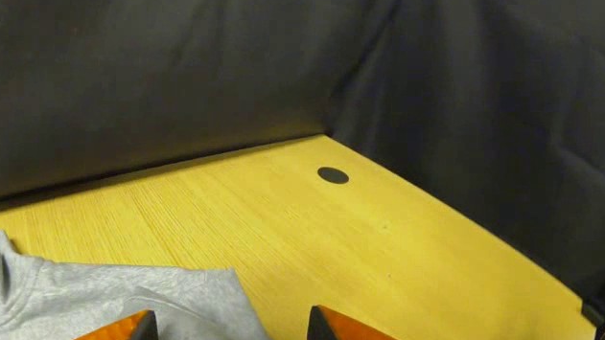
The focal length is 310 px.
1. Identify the one closer to the camera: the spot at pixel (418, 173) or the spot at pixel (351, 85).
(1) the spot at pixel (418, 173) (2) the spot at pixel (351, 85)
(2) the spot at pixel (351, 85)
2. Given the spot at pixel (211, 143) and the spot at pixel (401, 9), return the one farther from the camera.
(1) the spot at pixel (401, 9) (2) the spot at pixel (211, 143)
(1) the spot at pixel (401, 9)
3. Judge whether the spot at pixel (371, 300) lies more than 10 centimeters away from the camera.
(1) Yes (2) No
(1) Yes
4. Quick one: depth of the spot at pixel (495, 175)?
(1) 31.8 centimeters (2) 60.5 centimeters (3) 219.4 centimeters (4) 115.3 centimeters
(2) 60.5 centimeters
5. quick q: the spot at pixel (425, 136) under 100 centimeters from the cam?
(1) No (2) Yes
(2) Yes
